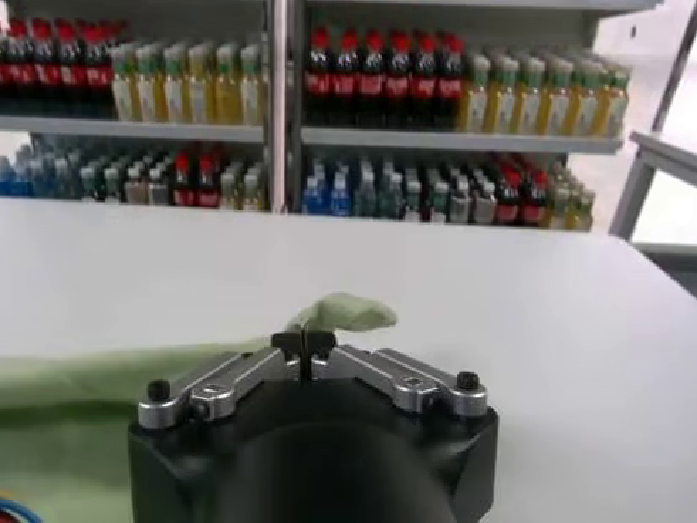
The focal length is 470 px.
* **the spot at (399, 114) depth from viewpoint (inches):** 53
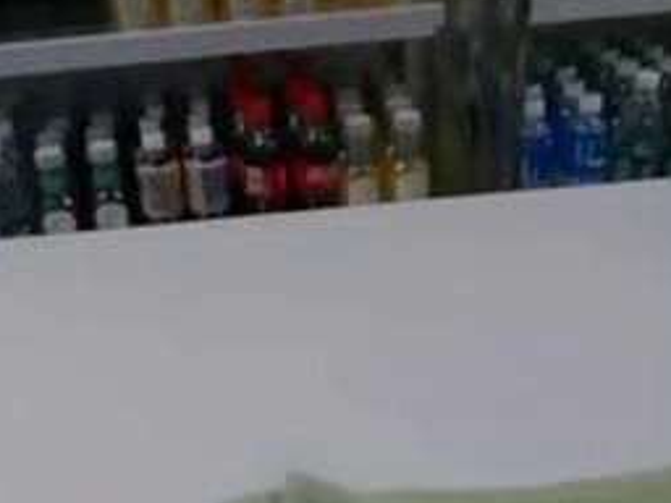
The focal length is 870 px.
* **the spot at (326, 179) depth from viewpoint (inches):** 50
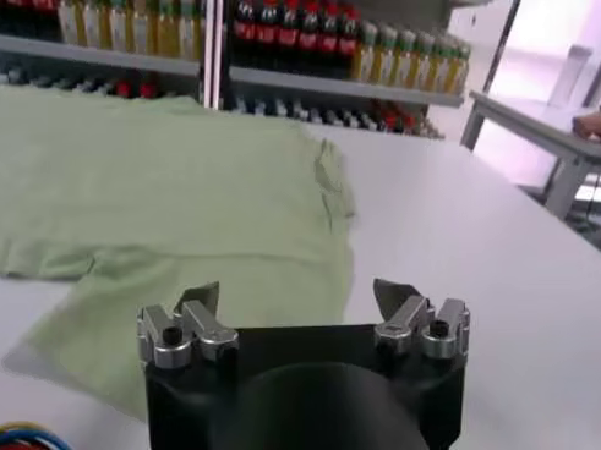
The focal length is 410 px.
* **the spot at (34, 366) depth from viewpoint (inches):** 9
